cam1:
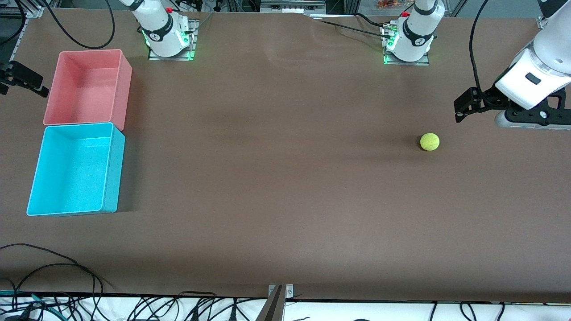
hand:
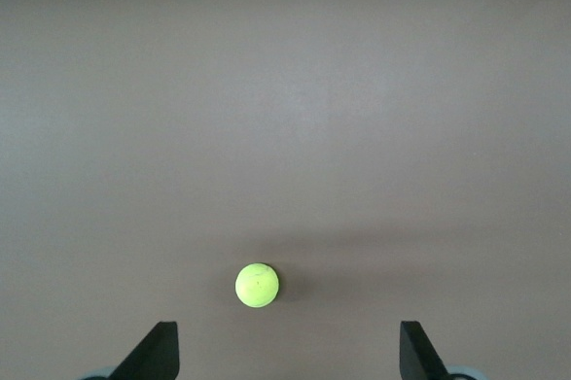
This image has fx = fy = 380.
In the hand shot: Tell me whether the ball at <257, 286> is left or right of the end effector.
Left.
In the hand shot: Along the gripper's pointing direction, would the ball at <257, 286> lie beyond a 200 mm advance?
Yes.
